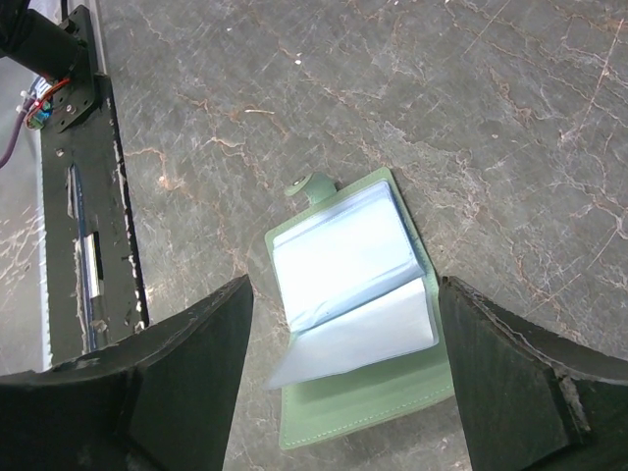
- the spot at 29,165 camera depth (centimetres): 54
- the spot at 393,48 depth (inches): 12
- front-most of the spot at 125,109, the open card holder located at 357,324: open card holder located at 357,324
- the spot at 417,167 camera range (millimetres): 274
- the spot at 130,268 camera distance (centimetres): 39
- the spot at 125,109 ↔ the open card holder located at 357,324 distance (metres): 0.38
